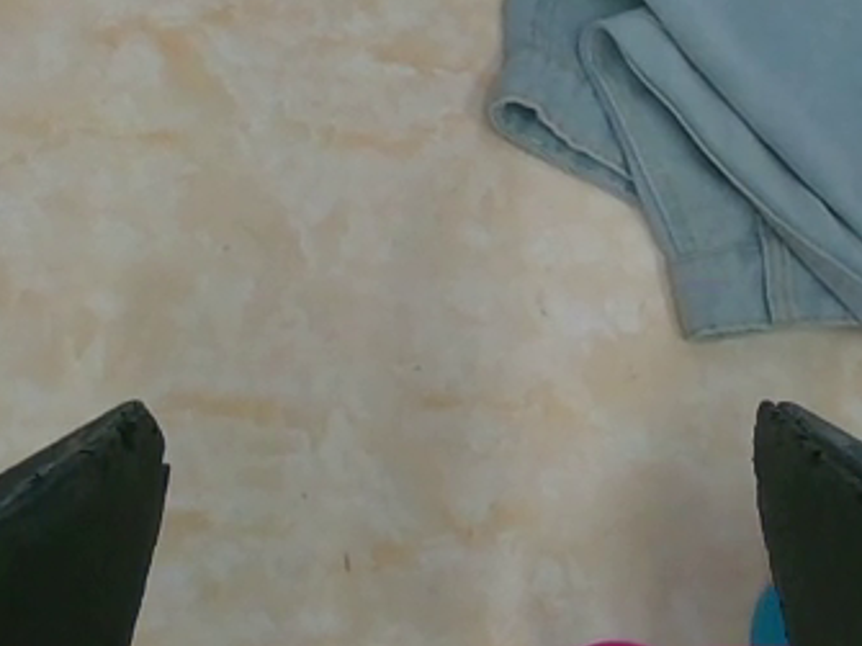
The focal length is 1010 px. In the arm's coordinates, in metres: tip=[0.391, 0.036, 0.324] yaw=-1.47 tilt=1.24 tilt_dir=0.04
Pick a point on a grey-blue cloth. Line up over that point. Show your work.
Grey-blue cloth: pixel (796, 68)
Where the gripper would land: (348, 596)
Error right in the picture: about 0.217 m
Error up in the picture: about 0.260 m
Picture right, in the arm's axes = (cos(yaw), sin(yaw)) = (cos(-1.47), sin(-1.47)) = (0.101, -0.995)
Picture up, in the arm's axes = (-sin(yaw), cos(yaw)) = (0.995, 0.101)
Move = error right * picture right + error up * picture up = 0.217 * (0.101, -0.995) + 0.260 * (0.995, 0.101) = (0.281, -0.190) m
Target = tip + move = (0.391, 0.036) + (0.281, -0.190) = (0.672, -0.154) m
Length of the move = sqrt(0.281^2 + (-0.190)^2) = 0.339 m
Lined up before the move (within 0.02 m)? 0.339 >= 0.02, so no
